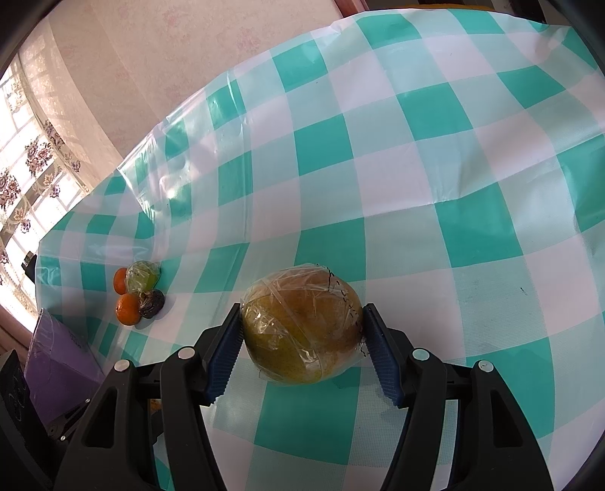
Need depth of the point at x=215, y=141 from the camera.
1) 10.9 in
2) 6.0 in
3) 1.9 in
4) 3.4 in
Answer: 1)
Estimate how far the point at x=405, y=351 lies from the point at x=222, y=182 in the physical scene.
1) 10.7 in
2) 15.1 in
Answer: 1)
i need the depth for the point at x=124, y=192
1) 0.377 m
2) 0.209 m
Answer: 1)
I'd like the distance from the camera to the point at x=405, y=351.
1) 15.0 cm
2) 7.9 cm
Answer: 2)
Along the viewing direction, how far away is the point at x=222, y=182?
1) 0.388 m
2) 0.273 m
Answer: 2)
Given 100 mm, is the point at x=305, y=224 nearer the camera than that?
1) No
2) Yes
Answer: 1)
